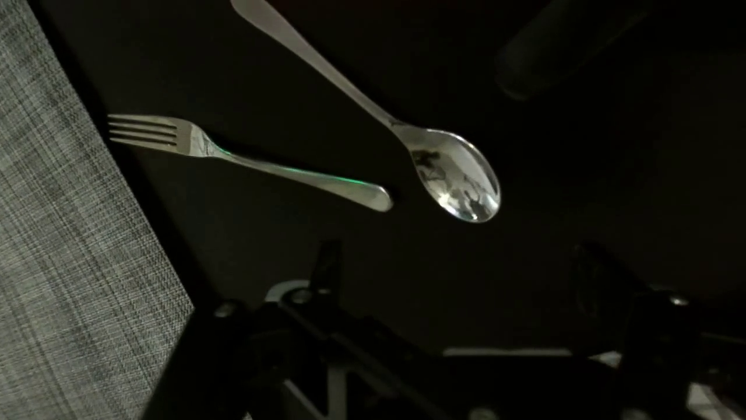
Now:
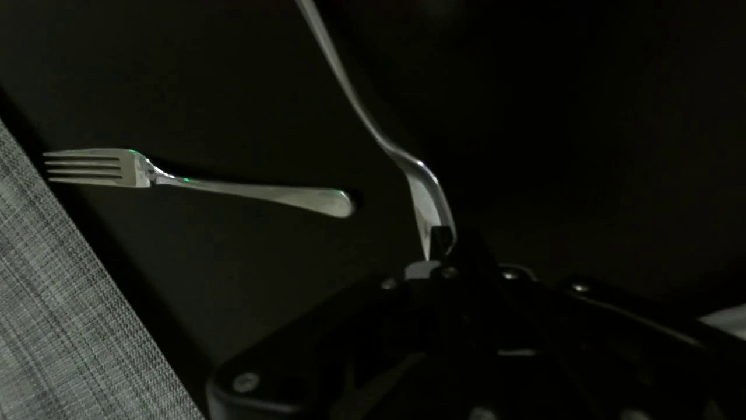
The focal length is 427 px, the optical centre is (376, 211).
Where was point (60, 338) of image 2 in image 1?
[99, 282]
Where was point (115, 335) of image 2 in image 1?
[152, 286]
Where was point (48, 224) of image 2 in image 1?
[100, 177]
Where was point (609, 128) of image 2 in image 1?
[635, 167]
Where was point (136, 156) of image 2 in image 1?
[193, 128]
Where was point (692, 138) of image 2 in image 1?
[706, 187]
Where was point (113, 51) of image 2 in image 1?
[184, 28]
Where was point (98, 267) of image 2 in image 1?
[143, 223]
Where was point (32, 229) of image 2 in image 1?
[85, 180]
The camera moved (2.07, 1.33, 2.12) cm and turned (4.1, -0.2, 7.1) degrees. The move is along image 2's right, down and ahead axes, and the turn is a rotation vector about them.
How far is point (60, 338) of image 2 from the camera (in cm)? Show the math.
Match in image 1: (99, 282)
Lens distortion: small
With the camera's turn undone = (99, 282) rotated by (-4.1, 0.2, -7.1) degrees = (109, 348)
Shift in x = 109 - 60 = 49 px
Pixels from centre = 109 - 376 = -267 px
Depth = (focal length * move right - pixels from centre * move ahead) / shift = (427 * 2.07 - (-267) * 2.12) / 49 = (883.89 - (-566.04)) / 49 = 1449.93 / 49 = 29.6 cm
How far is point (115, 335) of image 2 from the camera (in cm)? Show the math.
Match in image 1: (152, 286)
Lens distortion: small
With the camera's turn undone = (152, 286) rotated by (-4.1, 0.2, -7.1) degrees = (163, 345)
Shift in x = 163 - 115 = 48 px
Pixels from centre = 163 - 376 = -213 px
Depth = (focal length * move right - pixels from centre * move ahead) / shift = (427 * 2.07 - (-213) * 2.12) / 48 = (883.89 - (-451.56)) / 48 = 1335.45 / 48 = 27.8 cm
